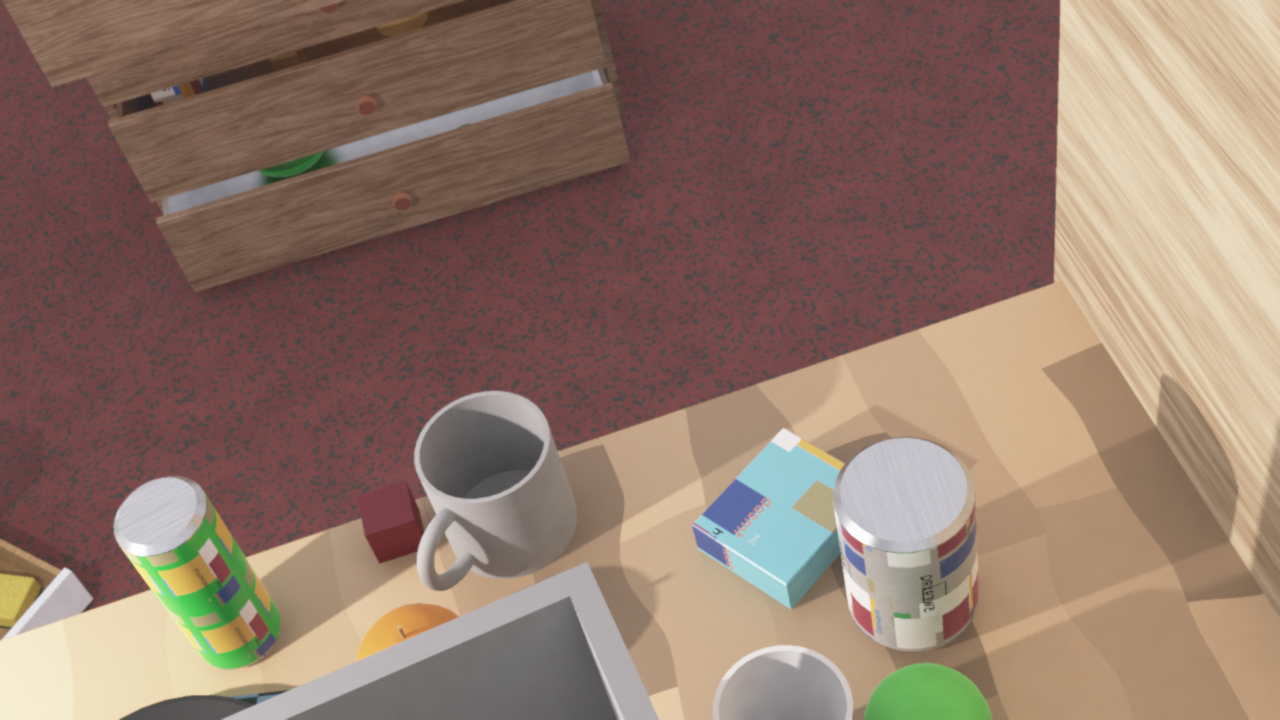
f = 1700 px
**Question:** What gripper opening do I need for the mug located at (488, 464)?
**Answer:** 8.1 cm

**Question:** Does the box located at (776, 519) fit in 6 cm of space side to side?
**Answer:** nope

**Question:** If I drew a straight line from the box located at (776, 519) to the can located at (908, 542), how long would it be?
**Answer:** 13.5 cm

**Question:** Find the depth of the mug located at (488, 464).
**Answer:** 106.9 cm

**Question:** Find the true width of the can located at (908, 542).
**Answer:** 7.2 cm

